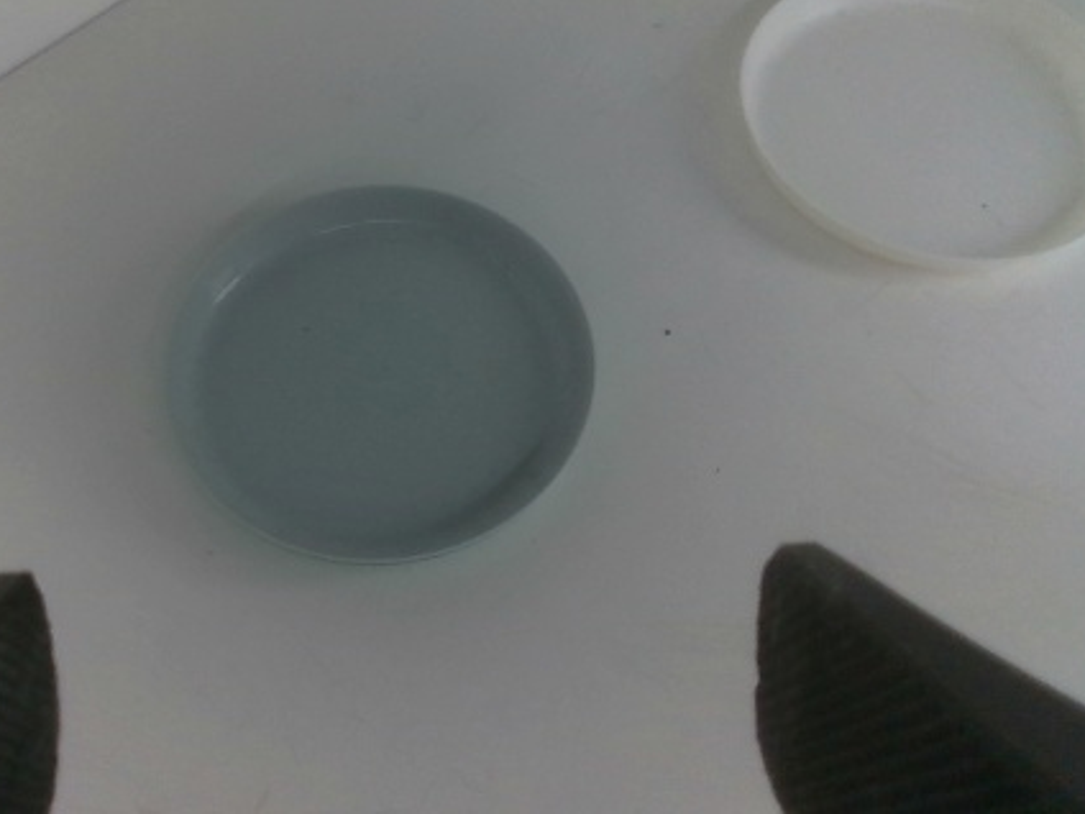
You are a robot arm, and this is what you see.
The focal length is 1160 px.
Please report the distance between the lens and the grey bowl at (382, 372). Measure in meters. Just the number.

0.528

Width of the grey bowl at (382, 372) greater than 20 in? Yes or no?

no

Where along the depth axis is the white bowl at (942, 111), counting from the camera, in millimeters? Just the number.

590

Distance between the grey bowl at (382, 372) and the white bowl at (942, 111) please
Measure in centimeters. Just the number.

31.9

